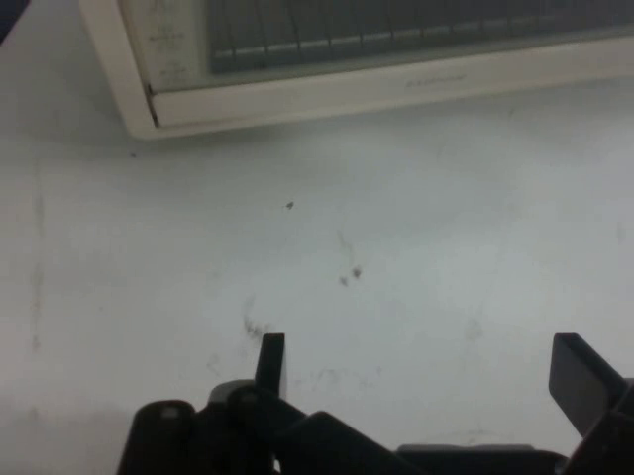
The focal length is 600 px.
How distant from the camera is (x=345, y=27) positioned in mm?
440

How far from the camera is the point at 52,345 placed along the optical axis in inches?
15.96

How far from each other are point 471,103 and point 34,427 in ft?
1.310

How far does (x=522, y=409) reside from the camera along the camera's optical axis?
435 mm

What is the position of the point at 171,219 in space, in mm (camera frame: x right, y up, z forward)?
(-106, 13, 437)

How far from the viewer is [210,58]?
353mm

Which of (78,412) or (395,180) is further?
(395,180)

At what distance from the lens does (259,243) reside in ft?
1.443

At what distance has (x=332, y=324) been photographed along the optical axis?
43.2 centimetres

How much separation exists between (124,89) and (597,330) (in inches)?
14.77

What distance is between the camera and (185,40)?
0.331 m

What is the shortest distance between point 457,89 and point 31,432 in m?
0.374

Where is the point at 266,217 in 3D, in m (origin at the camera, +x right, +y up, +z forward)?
(-0.038, 0.015, 0.446)

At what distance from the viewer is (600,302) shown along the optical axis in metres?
0.461

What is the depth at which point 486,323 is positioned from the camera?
0.447 meters

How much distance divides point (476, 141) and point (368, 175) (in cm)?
9.6

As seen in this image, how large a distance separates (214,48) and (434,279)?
0.228m

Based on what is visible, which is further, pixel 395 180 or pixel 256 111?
pixel 395 180

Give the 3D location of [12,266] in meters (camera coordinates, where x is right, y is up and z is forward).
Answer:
(-0.209, -0.021, 0.415)

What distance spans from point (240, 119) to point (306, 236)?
9.8 cm

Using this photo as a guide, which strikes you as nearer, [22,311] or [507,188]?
[22,311]
